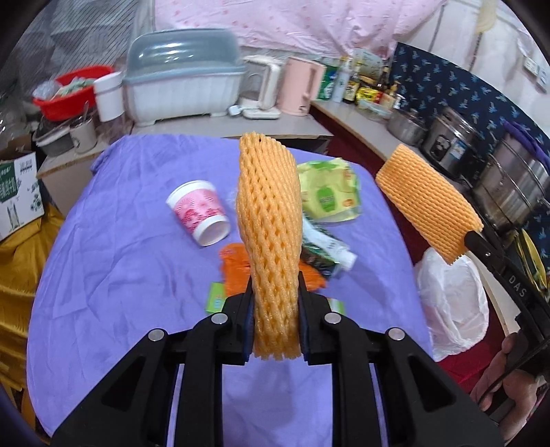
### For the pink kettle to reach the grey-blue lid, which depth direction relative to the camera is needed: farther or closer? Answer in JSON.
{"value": "closer"}

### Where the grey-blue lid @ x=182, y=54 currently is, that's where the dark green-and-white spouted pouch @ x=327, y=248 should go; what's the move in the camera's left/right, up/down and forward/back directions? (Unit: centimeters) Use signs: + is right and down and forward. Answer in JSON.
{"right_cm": -35.4, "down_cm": -54.2, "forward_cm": 14.3}

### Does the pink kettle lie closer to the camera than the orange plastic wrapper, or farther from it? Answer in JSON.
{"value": "farther"}

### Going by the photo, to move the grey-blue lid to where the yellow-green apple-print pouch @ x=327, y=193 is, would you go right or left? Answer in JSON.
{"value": "right"}

